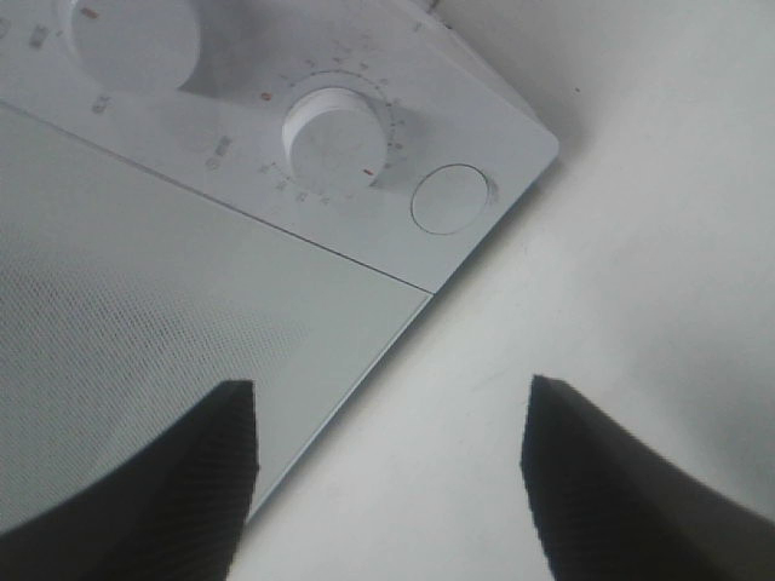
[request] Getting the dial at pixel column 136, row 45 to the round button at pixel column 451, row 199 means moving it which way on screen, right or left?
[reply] right
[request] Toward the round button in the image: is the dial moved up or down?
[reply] down
